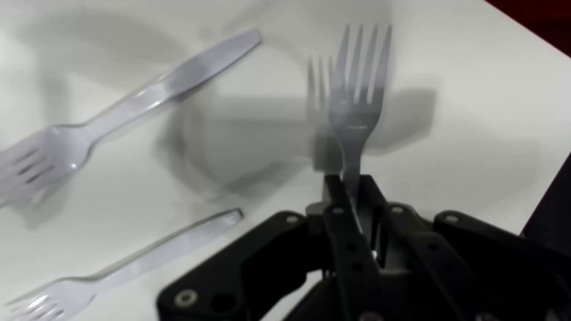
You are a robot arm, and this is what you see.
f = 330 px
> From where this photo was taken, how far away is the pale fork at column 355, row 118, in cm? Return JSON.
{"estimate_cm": 18.1}
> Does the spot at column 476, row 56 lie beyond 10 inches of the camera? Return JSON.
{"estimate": false}
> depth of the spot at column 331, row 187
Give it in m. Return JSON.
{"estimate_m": 0.154}
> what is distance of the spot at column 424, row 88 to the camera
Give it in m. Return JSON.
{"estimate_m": 0.195}
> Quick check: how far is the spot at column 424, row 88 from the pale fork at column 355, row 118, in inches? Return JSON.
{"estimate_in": 2.0}
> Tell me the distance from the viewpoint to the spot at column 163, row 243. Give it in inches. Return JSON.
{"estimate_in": 8.1}
